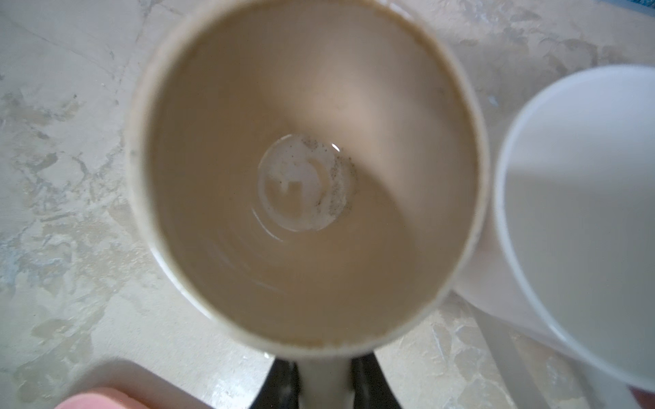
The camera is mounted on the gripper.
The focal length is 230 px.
Q1. Out of point column 106, row 110 and point column 567, row 82, which one is the farther away?
A1. point column 106, row 110

Q2. farther from camera: point column 498, row 223 than point column 237, row 344? (yes/no)
A2. no

Q3. Using depth, how far is point column 78, row 142 from point column 567, row 82? No need to be exact.
A3. about 29 centimeters

Q4. Tell me the distance from the viewpoint to point column 114, row 70. No need to be exact.
A4. about 20 centimeters

Q5. What's the depth to point column 78, row 142? No need to be exact.
A5. about 19 centimeters

Q6. What's the depth of point column 195, row 390 in this frame? No need to be exact.
A6. about 15 centimeters

Q7. What is the distance between point column 237, row 344 and point column 106, row 110, measured point to point? No need to be exact.
A7. about 20 centimeters

Q8. For the log: distance between point column 114, row 70 and point column 498, row 223? No need to be exact.
A8. about 28 centimeters

